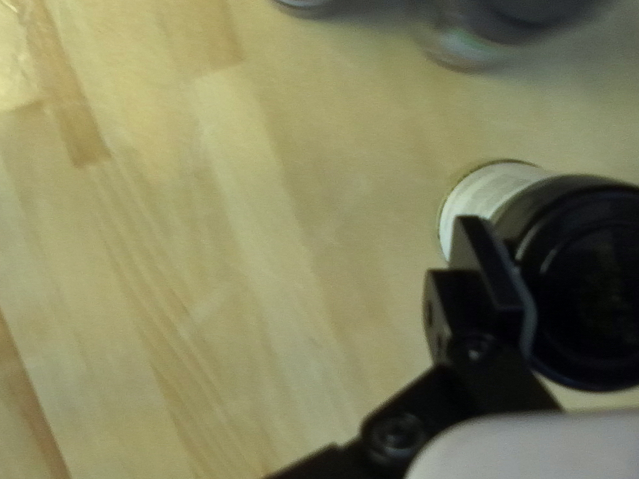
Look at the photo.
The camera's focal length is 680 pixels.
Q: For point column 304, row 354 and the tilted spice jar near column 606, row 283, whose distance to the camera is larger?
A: Point column 304, row 354 is more distant.
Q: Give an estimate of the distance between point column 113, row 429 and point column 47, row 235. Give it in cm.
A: My estimate is 9.5 centimetres.
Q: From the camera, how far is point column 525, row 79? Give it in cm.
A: Maybe 28.6 centimetres.
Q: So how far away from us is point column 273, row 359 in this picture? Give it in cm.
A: It's roughly 31.0 centimetres from the lens.
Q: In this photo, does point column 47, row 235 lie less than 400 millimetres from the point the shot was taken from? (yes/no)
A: Yes.
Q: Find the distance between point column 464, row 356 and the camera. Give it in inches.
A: That's 4.8 inches.
